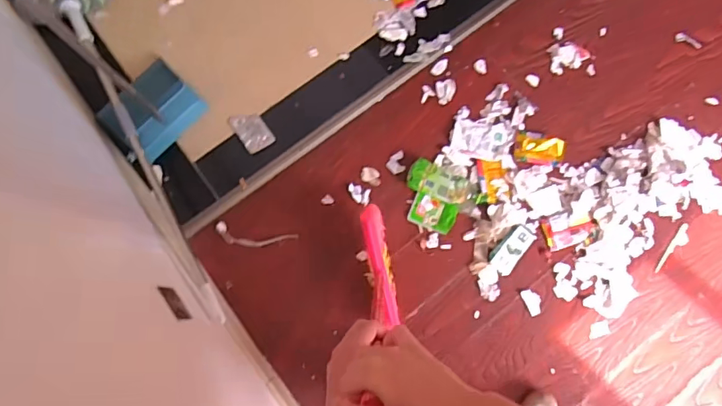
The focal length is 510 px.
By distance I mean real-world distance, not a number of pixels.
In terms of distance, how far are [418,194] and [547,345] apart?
52.7 centimetres

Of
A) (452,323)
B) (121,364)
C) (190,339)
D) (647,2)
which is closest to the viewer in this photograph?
(121,364)

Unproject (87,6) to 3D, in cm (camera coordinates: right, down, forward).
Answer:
(-76.5, -55.3, 147.6)

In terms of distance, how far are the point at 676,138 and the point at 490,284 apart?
67.5 cm

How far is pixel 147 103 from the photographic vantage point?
136.0 centimetres

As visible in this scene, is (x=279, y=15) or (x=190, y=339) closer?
(x=190, y=339)

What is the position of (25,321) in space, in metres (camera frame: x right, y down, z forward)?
(-0.529, 0.188, 0.834)

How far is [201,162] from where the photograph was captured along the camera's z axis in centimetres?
144.9

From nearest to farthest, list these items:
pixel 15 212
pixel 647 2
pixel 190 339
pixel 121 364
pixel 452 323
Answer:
pixel 15 212 → pixel 121 364 → pixel 190 339 → pixel 452 323 → pixel 647 2

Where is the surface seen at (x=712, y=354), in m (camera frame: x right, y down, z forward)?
(0.923, 0.399, 1.313)

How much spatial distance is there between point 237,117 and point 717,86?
1390mm

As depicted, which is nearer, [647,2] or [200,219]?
[200,219]

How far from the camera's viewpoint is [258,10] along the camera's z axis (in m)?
1.547

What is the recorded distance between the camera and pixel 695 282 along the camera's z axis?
1346 millimetres

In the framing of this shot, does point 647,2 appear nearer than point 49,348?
No

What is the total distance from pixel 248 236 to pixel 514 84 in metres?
0.863

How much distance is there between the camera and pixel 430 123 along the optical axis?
1.458m

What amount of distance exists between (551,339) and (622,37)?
0.912 metres

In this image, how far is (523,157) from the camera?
142.7cm

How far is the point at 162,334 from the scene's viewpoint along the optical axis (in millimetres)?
1012

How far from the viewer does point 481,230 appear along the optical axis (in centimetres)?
138.8

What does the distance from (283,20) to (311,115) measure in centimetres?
31.8

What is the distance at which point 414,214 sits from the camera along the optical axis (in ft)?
4.604
